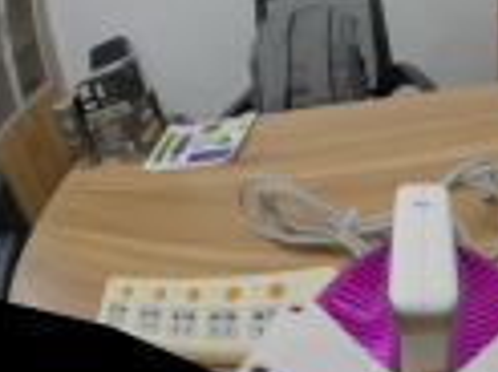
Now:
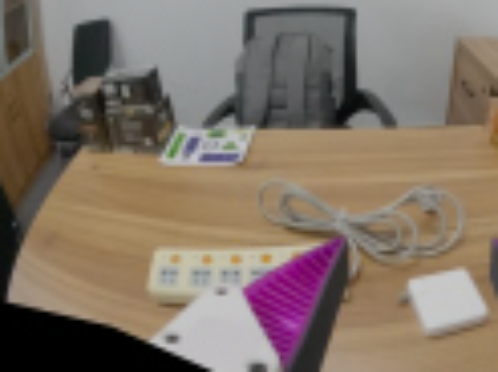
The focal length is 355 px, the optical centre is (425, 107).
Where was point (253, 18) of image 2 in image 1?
[264, 1]
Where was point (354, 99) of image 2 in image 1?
[390, 74]
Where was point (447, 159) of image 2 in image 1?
out of view
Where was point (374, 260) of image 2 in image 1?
hidden
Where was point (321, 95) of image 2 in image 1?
[350, 73]
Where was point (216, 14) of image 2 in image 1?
[233, 10]
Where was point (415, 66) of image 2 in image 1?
[457, 35]
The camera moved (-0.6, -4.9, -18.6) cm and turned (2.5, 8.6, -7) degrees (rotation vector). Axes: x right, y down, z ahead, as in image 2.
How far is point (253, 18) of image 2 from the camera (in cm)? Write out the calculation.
Same point in image 1: (264, 1)
Lens distortion: too large to triangulate
Estimated depth ≈ 111.8 cm
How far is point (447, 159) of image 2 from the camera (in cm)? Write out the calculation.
Same point in image 1: out of view, so can't triangulate
Estimated depth ≈ 68.0 cm
